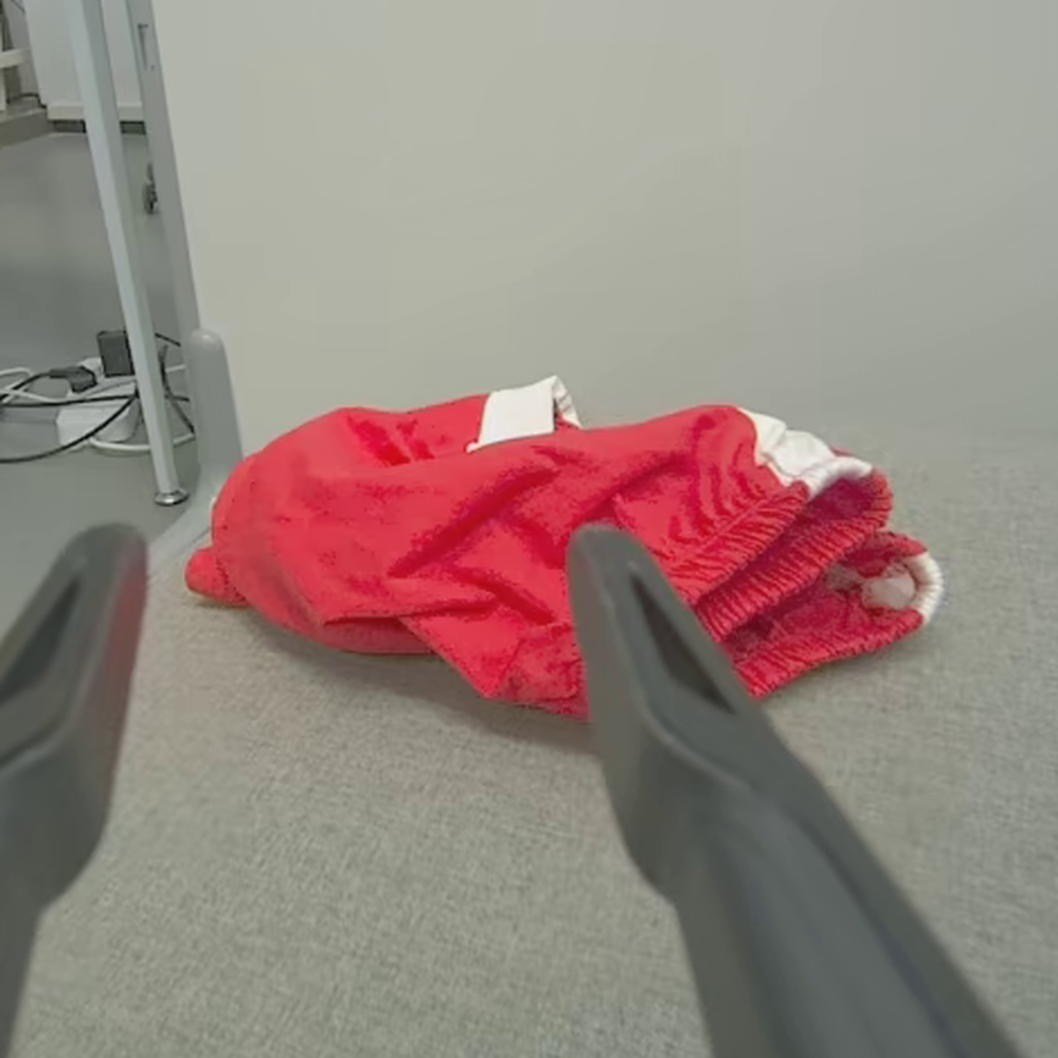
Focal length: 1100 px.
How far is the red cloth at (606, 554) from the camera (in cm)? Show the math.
True size ~ 23.1 cm
Edges: (221, 496), (936, 604)
Apparent size = sqrt((936 - 221)**2 + (604 - 496)**2) = 723 px
Depth = focal length * true size / apparent size = 1100 * 23.1 / 723 = 35.1 cm
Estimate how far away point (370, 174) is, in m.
0.866
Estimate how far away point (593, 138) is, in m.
0.769
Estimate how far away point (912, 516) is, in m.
0.389
